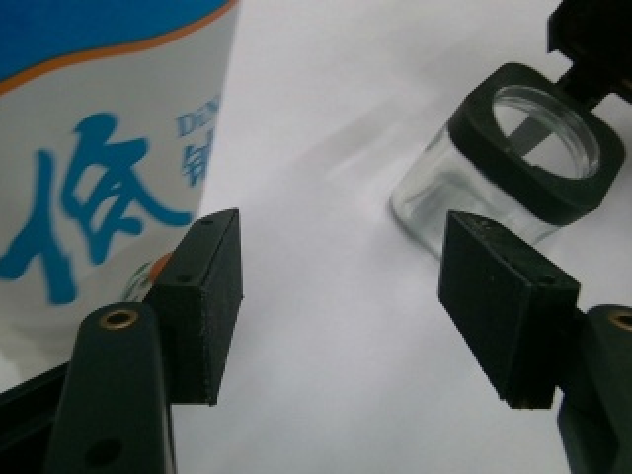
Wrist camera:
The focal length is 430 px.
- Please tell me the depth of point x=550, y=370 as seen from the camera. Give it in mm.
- 79 mm from the camera.
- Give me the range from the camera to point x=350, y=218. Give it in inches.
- Looks like 9.7 in.
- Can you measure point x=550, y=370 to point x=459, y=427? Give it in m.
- roughly 0.142 m
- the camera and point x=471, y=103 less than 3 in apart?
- no
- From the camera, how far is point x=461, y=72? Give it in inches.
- Estimated at 13.9 in.
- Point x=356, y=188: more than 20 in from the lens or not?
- no
